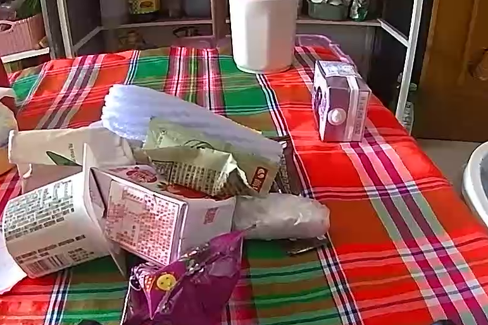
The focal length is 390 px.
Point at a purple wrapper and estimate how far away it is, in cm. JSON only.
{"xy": [184, 286], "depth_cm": 15.8}
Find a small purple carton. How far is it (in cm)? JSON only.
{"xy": [337, 100], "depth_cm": 30.2}
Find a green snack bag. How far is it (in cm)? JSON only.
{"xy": [206, 160], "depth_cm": 21.8}
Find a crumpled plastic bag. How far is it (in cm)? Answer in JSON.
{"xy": [282, 216], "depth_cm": 22.5}
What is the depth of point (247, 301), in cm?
20.5
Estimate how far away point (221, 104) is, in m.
0.377
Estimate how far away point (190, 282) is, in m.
0.160
